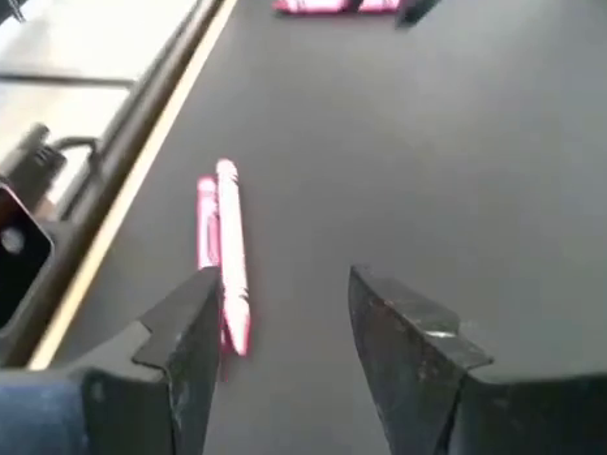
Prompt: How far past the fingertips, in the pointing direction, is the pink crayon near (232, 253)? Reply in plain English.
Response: Approximately 2.3 in.

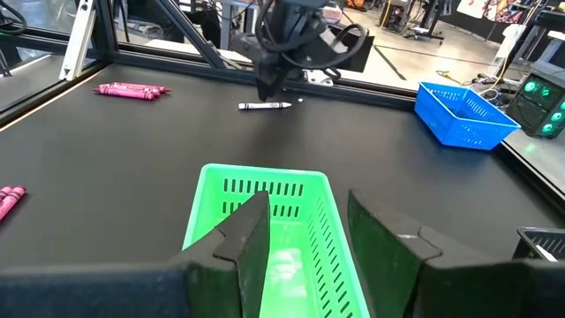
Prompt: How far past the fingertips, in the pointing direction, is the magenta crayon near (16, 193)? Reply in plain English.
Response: Approximately 5.4 in.

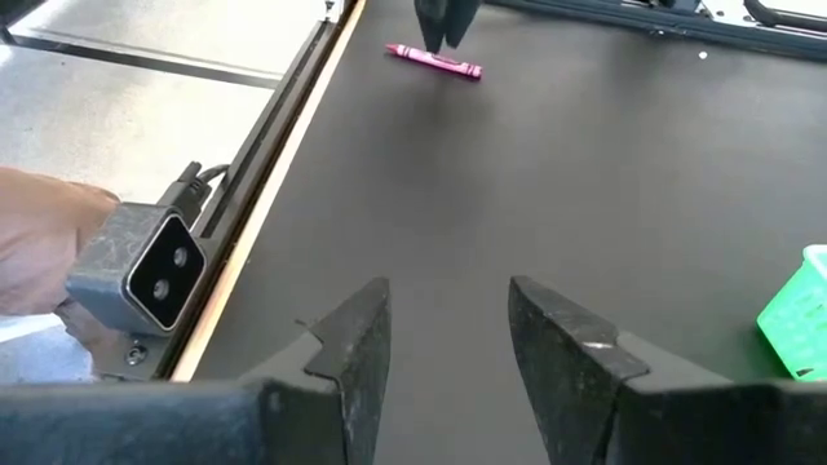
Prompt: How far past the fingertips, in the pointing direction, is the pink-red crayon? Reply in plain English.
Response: Approximately 11.9 in.

